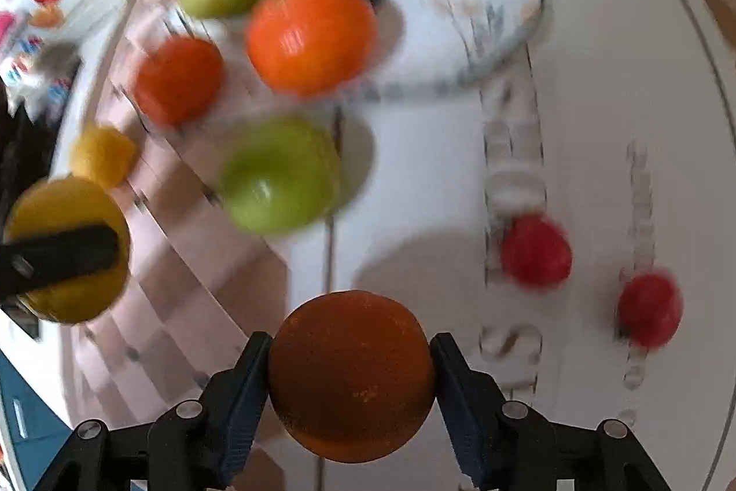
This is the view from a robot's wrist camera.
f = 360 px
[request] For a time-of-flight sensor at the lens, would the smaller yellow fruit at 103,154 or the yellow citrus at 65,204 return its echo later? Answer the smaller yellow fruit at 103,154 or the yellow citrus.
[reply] the smaller yellow fruit
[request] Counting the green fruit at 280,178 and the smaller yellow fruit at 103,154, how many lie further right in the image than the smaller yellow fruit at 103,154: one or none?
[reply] one
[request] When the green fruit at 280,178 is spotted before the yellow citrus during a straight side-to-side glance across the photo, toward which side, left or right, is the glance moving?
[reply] left
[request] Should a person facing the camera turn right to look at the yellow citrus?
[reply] yes
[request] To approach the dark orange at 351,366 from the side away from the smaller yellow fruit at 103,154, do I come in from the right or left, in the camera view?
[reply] right
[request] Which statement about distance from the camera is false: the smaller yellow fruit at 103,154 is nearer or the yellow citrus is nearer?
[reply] the smaller yellow fruit is nearer
